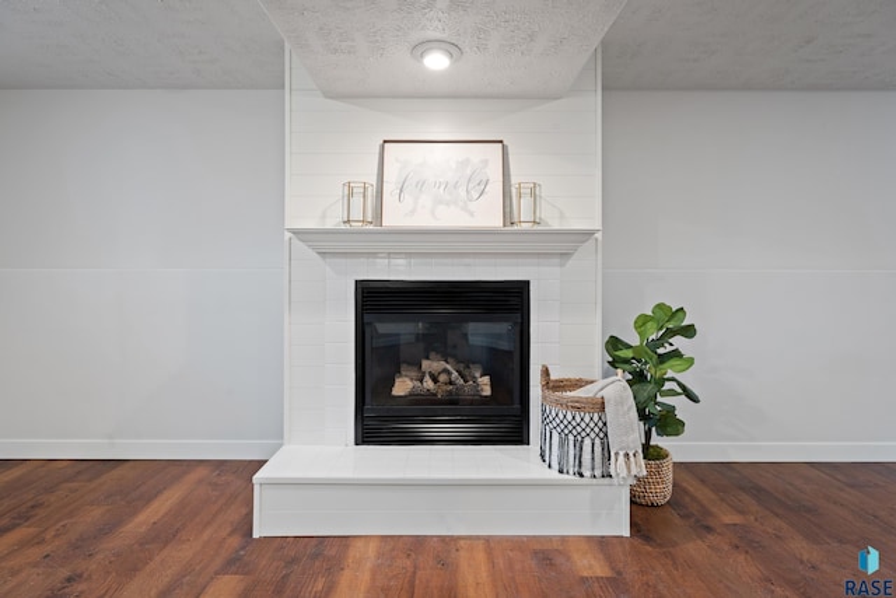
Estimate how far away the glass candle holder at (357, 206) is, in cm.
266.4
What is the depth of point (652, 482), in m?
2.633
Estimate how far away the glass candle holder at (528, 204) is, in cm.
269.7
